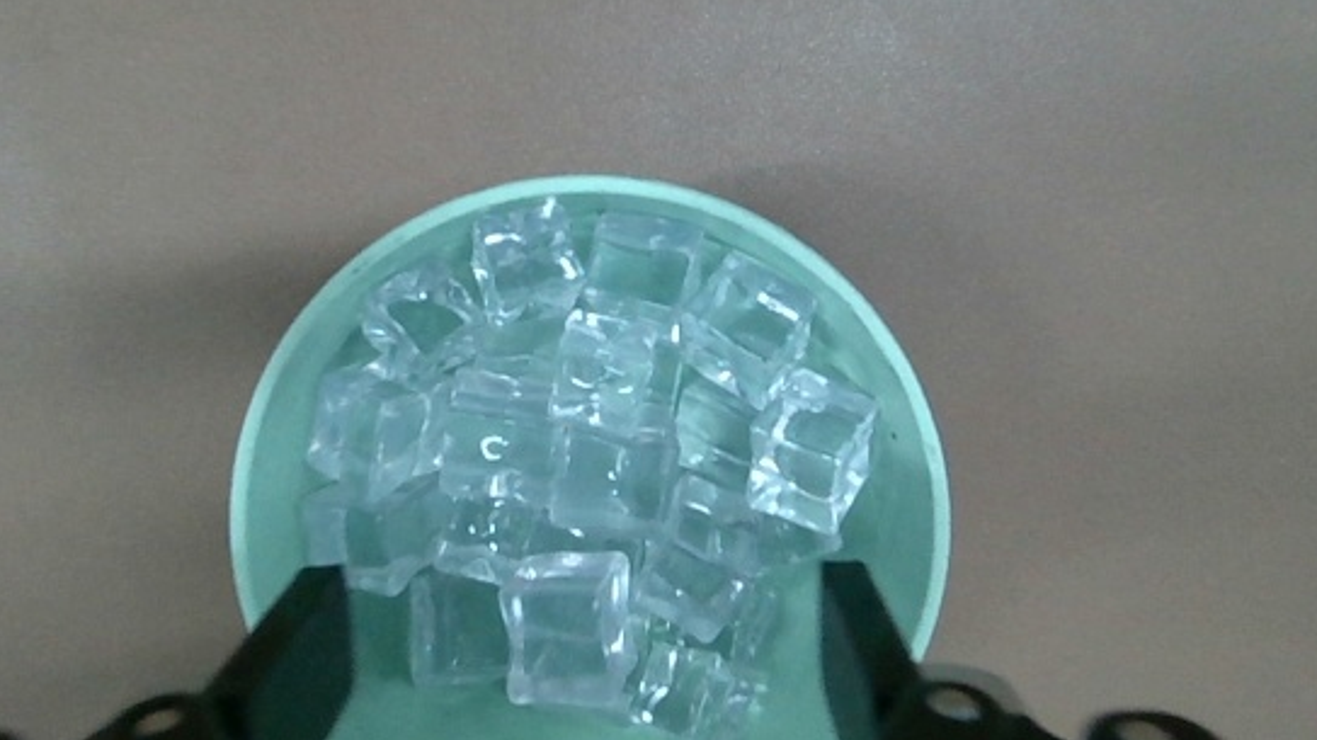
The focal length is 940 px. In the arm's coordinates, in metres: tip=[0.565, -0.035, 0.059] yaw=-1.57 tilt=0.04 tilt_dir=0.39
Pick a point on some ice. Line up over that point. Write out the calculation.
Ice: pixel (593, 479)
Where the gripper would land: (593, 532)
Offset right in the image: about 0.000 m
Offset up in the image: about 0.012 m
Image right, in the arm's axes = (cos(yaw), sin(yaw)) = (cos(-1.57), sin(-1.57)) = (0.001, -1.000)
Image up, in the arm's axes = (-sin(yaw), cos(yaw)) = (1.000, 0.001)
Move = offset right * image right + offset up * image up = 0.000 * (0.001, -1.000) + 0.012 * (1.000, 0.001) = (0.012, 0.000) m
Goal = tip + move = (0.565, -0.035) + (0.012, 0.000) = (0.577, -0.035) m
Distance to move = sqrt(0.012^2 + 0.000^2) = 0.012 m
Already lined up (within 0.02 m)? 0.012 < 0.02, so yes
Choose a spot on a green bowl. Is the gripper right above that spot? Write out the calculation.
Green bowl: pixel (280, 445)
Where the gripper would land: (593, 532)
Offset right in the image: about -0.059 m
Offset up in the image: about 0.022 m
Image right, in the arm's axes = (cos(yaw), sin(yaw)) = (cos(-1.57), sin(-1.57)) = (0.001, -1.000)
Image up, in the arm's axes = (-sin(yaw), cos(yaw)) = (1.000, 0.001)
Move = offset right * image right + offset up * image up = -0.059 * (0.001, -1.000) + 0.022 * (1.000, 0.001) = (0.022, 0.059) m
Goal = tip + move = (0.565, -0.035) + (0.022, 0.059) = (0.587, 0.024) m
Distance to move = sqrt(0.022^2 + 0.059^2) = 0.063 m
Lined up (within 0.02 m)? 0.063 >= 0.02, so no
